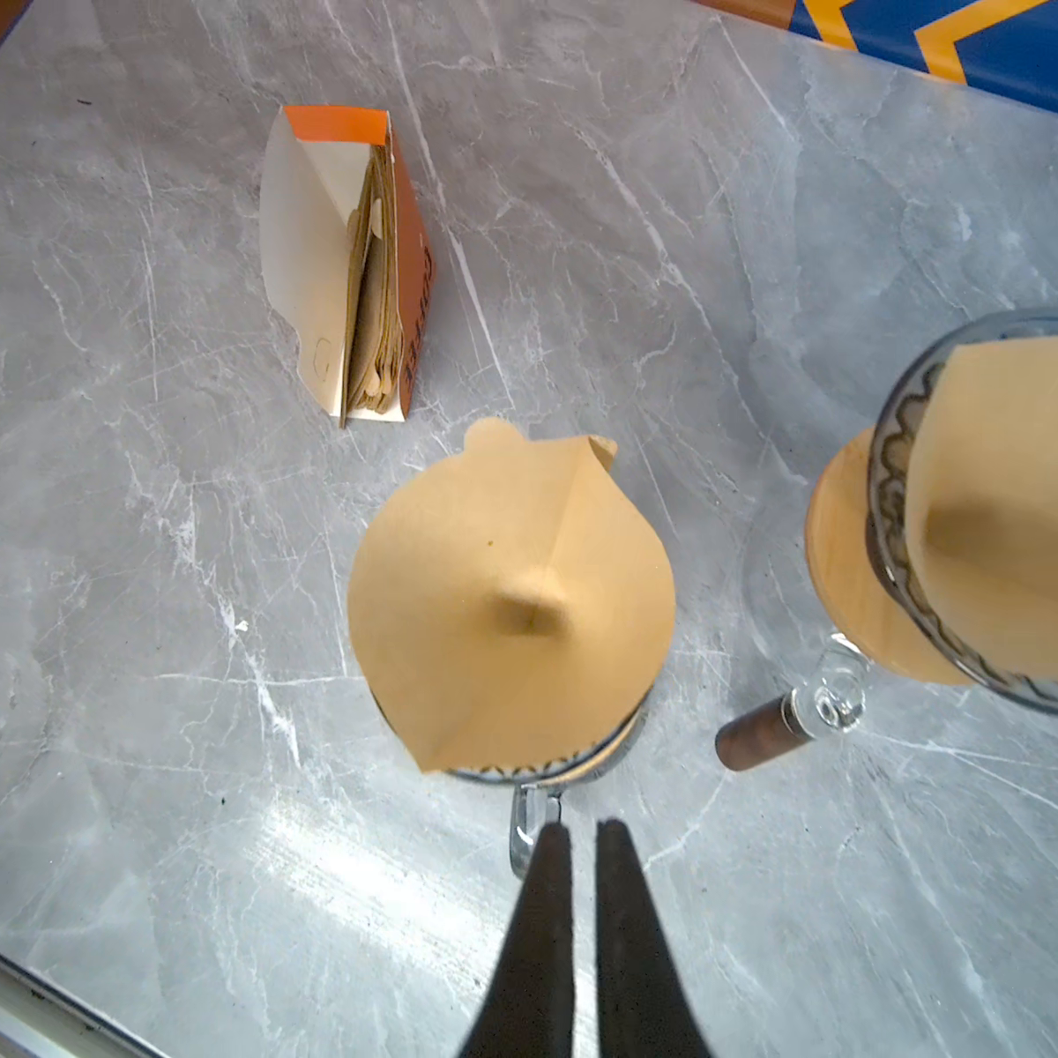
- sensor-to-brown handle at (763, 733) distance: 10 inches
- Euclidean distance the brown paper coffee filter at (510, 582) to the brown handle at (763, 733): 5 inches
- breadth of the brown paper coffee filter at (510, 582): 4 inches
